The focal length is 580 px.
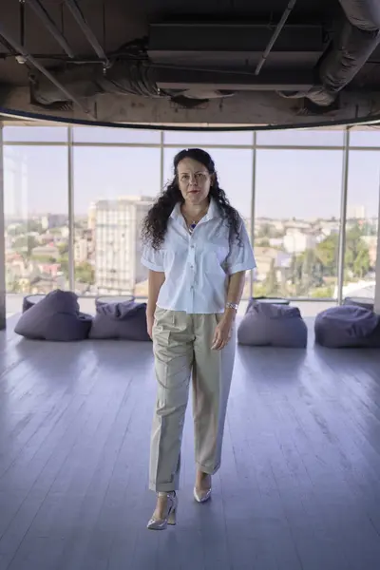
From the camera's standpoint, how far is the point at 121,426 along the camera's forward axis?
3916mm

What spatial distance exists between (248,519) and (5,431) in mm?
1855

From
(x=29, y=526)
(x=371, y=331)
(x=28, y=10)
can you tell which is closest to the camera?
(x=29, y=526)

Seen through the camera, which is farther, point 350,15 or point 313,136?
point 313,136

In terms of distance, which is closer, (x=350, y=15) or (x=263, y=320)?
(x=350, y=15)

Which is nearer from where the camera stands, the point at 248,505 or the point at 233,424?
the point at 248,505

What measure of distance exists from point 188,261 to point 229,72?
378 centimetres

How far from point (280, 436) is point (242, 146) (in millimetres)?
8293

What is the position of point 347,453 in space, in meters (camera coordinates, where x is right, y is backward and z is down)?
(0.95, -3.49, 1.02)

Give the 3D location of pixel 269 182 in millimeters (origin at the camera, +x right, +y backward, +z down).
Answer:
(1581, -11461, -2035)

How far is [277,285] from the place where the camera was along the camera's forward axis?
39.6 ft

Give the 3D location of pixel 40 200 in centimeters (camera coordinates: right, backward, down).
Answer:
(-301, -1155, -169)

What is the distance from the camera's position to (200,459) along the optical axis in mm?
2762

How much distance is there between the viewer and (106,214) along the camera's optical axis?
38.9 feet

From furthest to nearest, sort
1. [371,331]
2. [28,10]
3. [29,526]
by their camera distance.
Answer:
[371,331] > [28,10] > [29,526]

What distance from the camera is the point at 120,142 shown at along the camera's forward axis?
11172mm

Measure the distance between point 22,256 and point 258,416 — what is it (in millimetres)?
8926

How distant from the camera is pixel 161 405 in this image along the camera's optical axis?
8.26 ft

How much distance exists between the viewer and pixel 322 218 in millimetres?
11711

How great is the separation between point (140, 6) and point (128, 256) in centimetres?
730

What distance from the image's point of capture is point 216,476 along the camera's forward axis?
316cm

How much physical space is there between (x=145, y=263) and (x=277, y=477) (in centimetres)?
141

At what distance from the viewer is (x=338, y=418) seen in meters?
4.15
